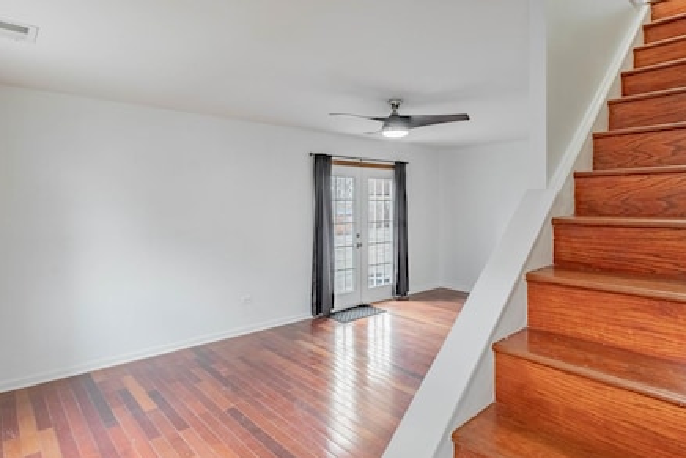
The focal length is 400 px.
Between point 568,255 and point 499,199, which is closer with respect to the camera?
point 568,255

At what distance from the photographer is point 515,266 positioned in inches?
51.3

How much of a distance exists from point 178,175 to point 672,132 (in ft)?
13.0

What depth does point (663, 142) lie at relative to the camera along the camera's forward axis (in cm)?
151

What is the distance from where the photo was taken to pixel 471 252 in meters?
6.41

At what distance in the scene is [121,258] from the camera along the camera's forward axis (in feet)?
12.7

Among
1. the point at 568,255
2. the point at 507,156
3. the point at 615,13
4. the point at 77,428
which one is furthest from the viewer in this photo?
the point at 507,156

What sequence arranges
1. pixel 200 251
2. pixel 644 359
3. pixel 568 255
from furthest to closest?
pixel 200 251 > pixel 568 255 > pixel 644 359

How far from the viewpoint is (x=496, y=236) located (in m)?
6.15

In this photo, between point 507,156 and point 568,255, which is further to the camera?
point 507,156

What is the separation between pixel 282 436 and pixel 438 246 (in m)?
4.73

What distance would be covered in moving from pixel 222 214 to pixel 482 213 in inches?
155

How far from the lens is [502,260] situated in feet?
4.40

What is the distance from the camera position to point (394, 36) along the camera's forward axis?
2.19 metres

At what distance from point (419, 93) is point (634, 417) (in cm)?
284

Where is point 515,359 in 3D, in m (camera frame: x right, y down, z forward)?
(0.50, 0.37, 1.13)

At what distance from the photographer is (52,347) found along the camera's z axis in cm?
360

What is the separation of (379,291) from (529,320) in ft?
15.5

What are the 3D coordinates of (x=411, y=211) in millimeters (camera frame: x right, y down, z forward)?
(1122, -290, 6354)

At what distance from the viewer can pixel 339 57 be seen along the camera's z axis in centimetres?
251

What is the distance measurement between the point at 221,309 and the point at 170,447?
1959 mm

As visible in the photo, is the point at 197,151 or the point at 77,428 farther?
the point at 197,151

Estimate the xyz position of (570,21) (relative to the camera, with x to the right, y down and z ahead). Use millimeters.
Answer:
(985, -898, 1618)
